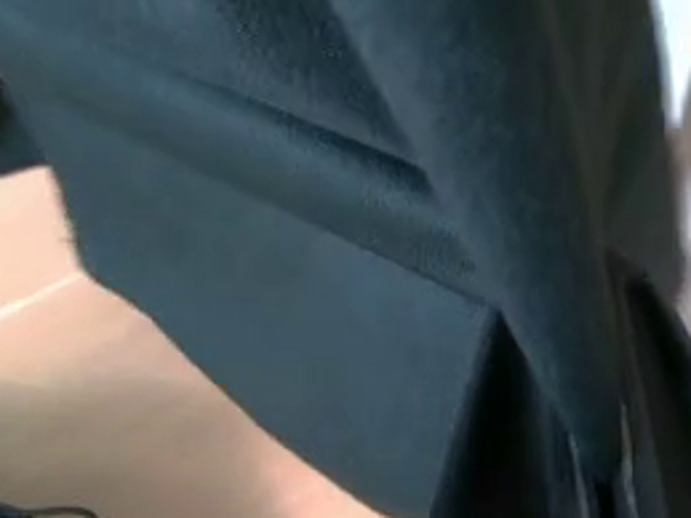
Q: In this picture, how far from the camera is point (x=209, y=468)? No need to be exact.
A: 44 inches
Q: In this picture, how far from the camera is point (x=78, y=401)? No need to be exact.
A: 46 inches
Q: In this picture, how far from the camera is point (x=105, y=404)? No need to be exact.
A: 46 inches
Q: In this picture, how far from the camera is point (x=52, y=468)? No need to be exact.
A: 45 inches
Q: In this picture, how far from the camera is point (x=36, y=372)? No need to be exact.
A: 47 inches
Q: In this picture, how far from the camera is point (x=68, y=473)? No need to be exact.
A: 45 inches
